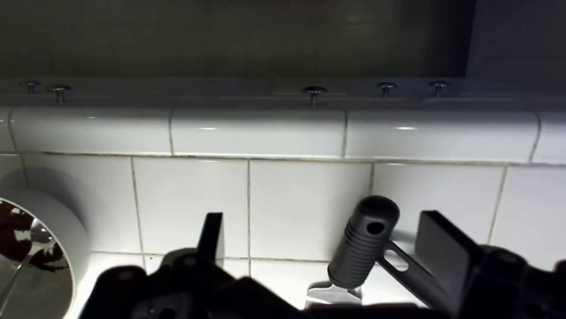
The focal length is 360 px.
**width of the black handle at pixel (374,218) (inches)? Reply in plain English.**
The black handle at pixel (374,218) measures 1.4 inches across.

